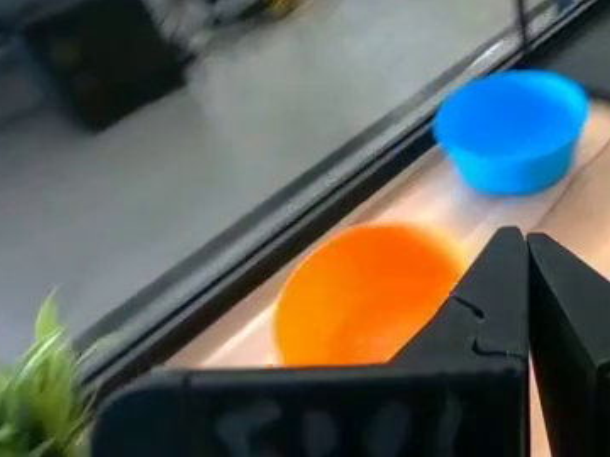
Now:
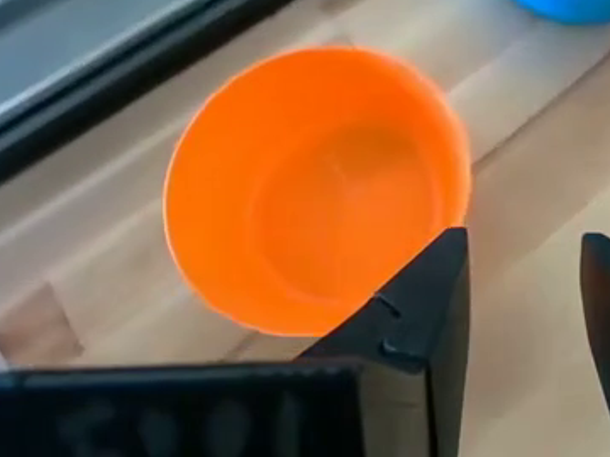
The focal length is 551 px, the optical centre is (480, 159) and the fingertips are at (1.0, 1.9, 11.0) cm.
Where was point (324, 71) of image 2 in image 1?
[369, 239]
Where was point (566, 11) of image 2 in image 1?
[515, 184]
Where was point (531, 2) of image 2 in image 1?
[492, 186]
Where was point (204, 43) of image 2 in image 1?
[291, 250]
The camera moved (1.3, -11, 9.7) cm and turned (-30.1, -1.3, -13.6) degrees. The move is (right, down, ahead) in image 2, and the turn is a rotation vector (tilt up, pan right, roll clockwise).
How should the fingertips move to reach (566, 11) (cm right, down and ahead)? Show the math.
In image 1: (515, 184)
Lens distortion: small
Corrected for the turn = (515, 184) rotated by (30.1, 1.3, 13.6) degrees = (563, -114)
Parallax in y = -114 - 11 = -125 px
Pixels from centre = -114 - 159 = -273 px
Depth = (focal length · move down - pixels from centre · move ahead) / parallax = (551 · (-11) - (-273) · 9.7) / (-125) = (-6061 - (-2648.1)) / (-125) = -3412.9 / (-125) = 27.3 cm
Right of the camera = (x - centre x) · depth / focal length = (566 - 480) · 27.3 / 551 = 4.3 cm
Down from the camera = (y - centre y) · depth / focal length = (11 - 159) · 27.3 / 551 = -7.3 cm
Offset = (right, down, depth) - fingertips = (4.3, -7.3, 27.3) - (1.0, 1.9, 11.0) = (3.3, -9.2, 16.3) cm
Is that point where the fingertips would close? no
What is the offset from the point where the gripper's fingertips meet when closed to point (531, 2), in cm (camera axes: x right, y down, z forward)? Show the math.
In image 1: (492, 186)
Lens distortion: small
Corrected for the turn = (492, 186) rotated by (30.1, 1.3, 13.6) degrees = (537, -118)
Parallax in y = -118 - 2 = -120 px
Pixels from centre = -118 - 159 = -277 px
Depth = (focal length · move down - pixels from centre · move ahead) / parallax = (551 · (-11) - (-277) · 9.7) / (-120) = (-6061 - (-2686.9)) / (-120) = -3374.1 / (-120) = 28.1 cm
Right of the camera = (x - centre x) · depth / focal length = (531 - 480) · 28.1 / 551 = 2.6 cm
Down from the camera = (y - centre y) · depth / focal length = (2 - 159) · 28.1 / 551 = -8.0 cm
Offset = (right, down, depth) - fingertips = (2.6, -8.0, 28.1) - (1.0, 1.9, 11.0) = (1.6, -9.9, 17.1) cm
Is that point where the fingertips would close? no
